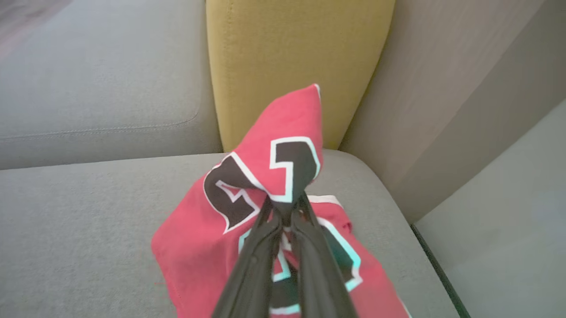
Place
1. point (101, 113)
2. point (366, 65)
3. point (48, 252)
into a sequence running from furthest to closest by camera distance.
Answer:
point (101, 113), point (366, 65), point (48, 252)

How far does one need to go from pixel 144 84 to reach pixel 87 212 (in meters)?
0.36

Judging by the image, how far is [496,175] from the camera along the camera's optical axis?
0.44 m

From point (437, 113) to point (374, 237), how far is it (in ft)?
0.73

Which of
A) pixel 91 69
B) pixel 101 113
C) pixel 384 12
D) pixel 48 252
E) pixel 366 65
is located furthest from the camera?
pixel 91 69

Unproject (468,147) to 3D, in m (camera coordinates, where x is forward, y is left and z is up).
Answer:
(0.380, -0.331, 0.052)

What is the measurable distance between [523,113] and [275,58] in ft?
1.33

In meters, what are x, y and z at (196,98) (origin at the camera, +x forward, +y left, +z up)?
(0.523, 0.211, 0.189)

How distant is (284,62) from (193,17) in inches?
30.63

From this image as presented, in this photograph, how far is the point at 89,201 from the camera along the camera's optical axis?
0.29 meters

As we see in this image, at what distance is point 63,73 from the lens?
495 millimetres

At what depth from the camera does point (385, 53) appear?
15.57 inches

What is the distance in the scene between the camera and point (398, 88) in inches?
16.07

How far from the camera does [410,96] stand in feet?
1.27

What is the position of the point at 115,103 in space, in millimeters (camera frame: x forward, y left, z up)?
(461, 364, 158)

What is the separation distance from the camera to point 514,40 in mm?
234

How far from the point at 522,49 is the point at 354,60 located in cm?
21.6

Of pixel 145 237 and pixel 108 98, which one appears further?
pixel 108 98

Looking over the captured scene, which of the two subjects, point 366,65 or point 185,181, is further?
point 366,65

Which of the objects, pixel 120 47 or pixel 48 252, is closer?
pixel 48 252

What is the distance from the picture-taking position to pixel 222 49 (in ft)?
1.17

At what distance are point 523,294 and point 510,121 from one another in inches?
15.31

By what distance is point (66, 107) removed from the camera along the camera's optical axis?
436 mm
